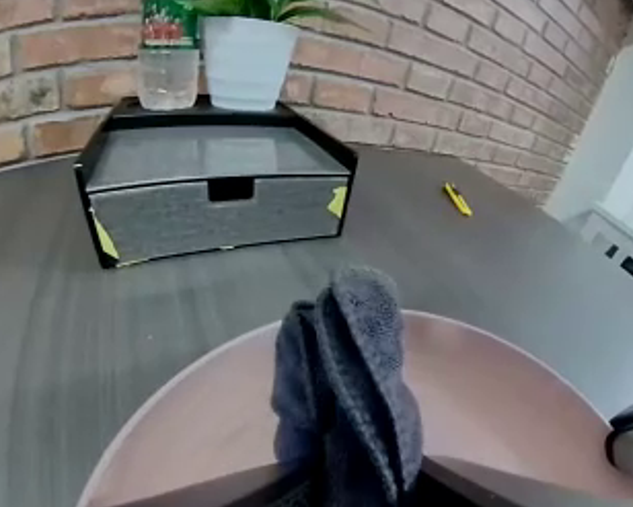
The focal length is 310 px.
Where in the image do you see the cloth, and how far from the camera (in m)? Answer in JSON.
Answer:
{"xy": [350, 391], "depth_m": 0.079}

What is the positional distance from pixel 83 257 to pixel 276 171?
0.165 metres

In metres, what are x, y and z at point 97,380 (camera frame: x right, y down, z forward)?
(-0.120, 0.063, 0.143)

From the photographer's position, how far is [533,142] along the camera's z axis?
31.40 inches

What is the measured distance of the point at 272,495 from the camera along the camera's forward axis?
0.195 feet

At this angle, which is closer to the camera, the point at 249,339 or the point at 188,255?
the point at 249,339

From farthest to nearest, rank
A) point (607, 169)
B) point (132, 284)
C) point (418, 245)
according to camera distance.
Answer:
point (607, 169), point (418, 245), point (132, 284)

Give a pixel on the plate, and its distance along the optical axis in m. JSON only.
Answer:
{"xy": [527, 409], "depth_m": 0.135}

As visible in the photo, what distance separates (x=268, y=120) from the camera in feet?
1.141

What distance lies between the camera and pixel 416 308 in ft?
0.741

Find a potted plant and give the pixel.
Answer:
(249, 17)

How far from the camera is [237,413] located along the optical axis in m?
0.121

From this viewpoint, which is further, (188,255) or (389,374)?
(188,255)

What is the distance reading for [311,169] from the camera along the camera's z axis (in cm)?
25.4

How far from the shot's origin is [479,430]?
137mm

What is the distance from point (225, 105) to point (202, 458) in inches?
13.97

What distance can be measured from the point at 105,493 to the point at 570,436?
0.217 m

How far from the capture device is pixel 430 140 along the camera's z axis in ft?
2.155

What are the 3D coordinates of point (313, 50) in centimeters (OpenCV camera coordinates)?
(-1.3, -32.4, 46.6)

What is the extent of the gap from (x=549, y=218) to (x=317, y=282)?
51.9 centimetres
